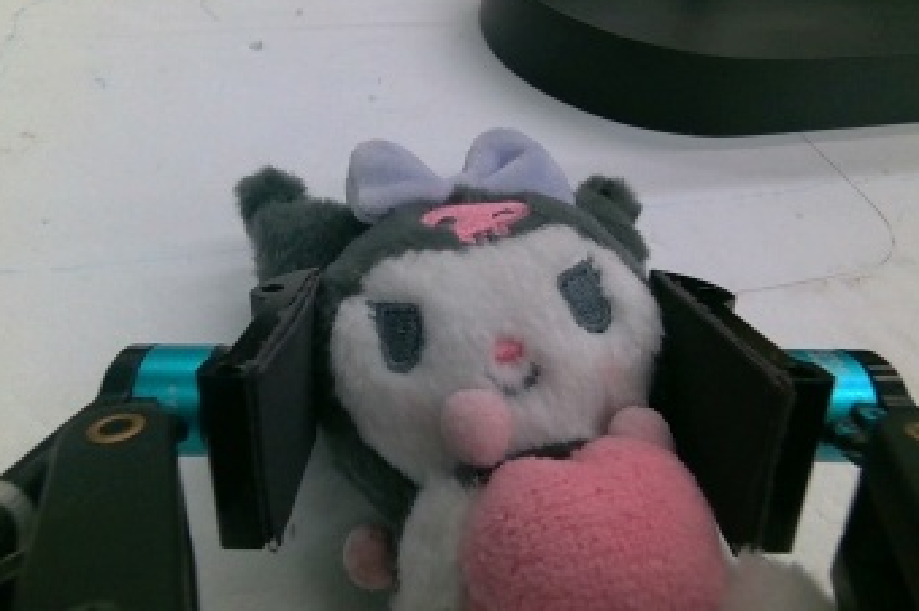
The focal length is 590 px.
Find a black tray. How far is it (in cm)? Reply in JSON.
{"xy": [787, 36], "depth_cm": 27.1}
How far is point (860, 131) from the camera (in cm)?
21.9
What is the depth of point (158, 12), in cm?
24.4
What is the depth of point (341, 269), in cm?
8.6
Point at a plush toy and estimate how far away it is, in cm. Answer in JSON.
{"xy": [487, 333], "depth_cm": 7.3}
